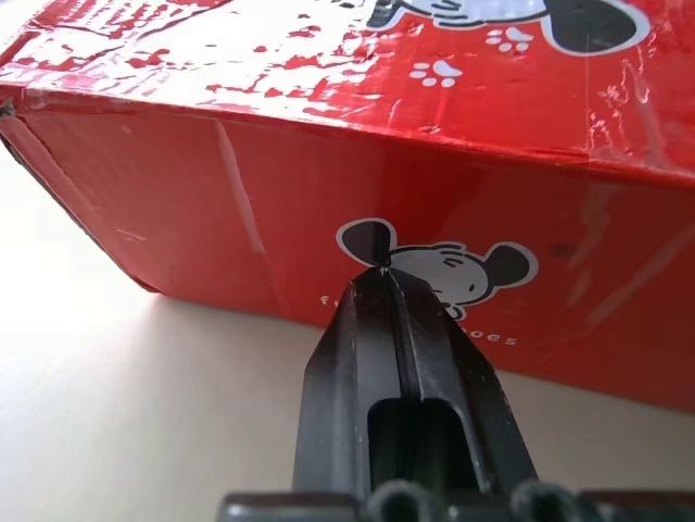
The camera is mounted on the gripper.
Nearer to camera: point (282, 226), or point (147, 394)? Use a full sentence.
=> In the comparison between point (282, 226) and point (147, 394), the closer to the camera is point (282, 226).
closest to cam between point (577, 326) and point (332, 161)? Use a full sentence.
=> Of point (577, 326) and point (332, 161), the shallower in depth is point (332, 161).
Please report the distance between the lens and point (66, 113). A rough figure will do. Use a full sentence.
=> In camera coordinates, point (66, 113) has a depth of 0.08 metres.
Point (350, 49) is how far from the camera? A rough figure will do. Use a full sentence.
=> Seen from the camera, point (350, 49) lies at a depth of 0.08 metres.
Find the distance between point (84, 76) and the camera. A rough figure will do. Use a full sentence.
=> In camera coordinates, point (84, 76) has a depth of 0.08 metres.
Point (84, 76) from point (147, 394), distance? A rough figure will do. Use a full sentence.
=> distance from point (84, 76) to point (147, 394) is roughly 0.09 metres
